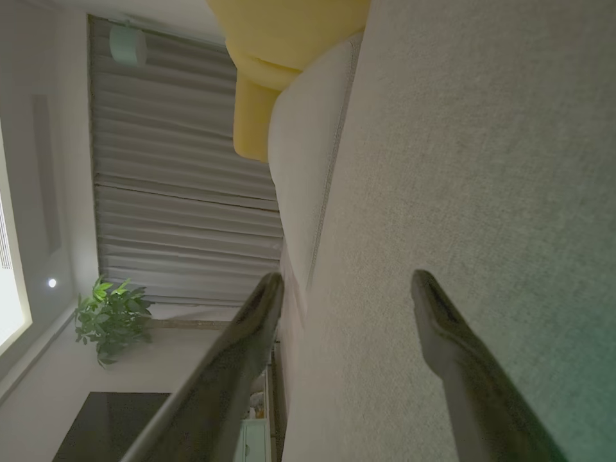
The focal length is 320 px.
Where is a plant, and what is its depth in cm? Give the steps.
Position in the image: (113, 315)
Opposite edges: (77, 337), (143, 299)
Apparent size = sqrt((143 - 77)**2 + (337 - 299)**2) = 76 px
Actual size ~ 68.4 cm
Depth = focal length * actual size / apparent size = 320 * 68.4 / 76 = 288.0 cm
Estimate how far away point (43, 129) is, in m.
2.770
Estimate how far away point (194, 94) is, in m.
3.144
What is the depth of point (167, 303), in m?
3.967
